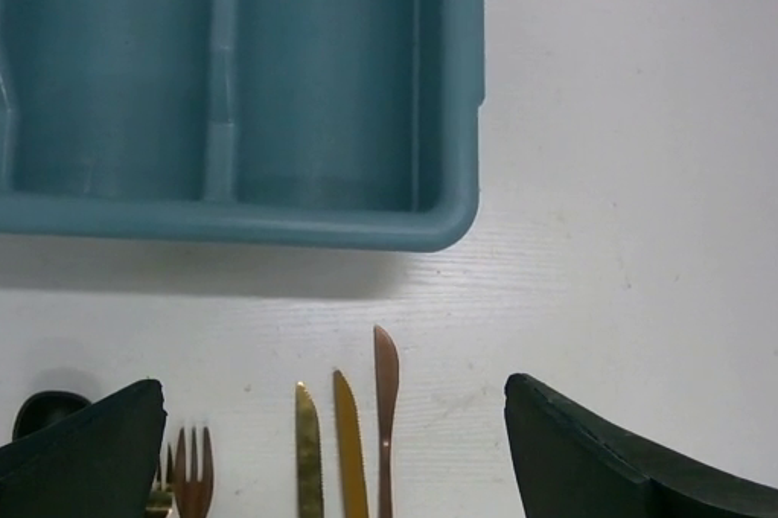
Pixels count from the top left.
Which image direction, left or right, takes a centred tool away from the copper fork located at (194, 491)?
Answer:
right
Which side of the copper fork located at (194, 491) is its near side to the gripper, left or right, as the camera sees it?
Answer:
right
